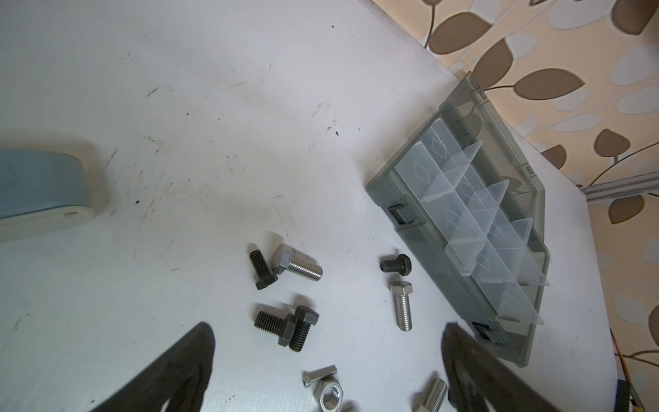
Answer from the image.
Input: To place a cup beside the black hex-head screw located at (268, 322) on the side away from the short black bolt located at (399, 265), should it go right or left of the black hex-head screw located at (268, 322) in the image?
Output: left
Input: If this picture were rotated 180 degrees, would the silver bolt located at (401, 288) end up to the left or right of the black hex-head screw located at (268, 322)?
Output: left
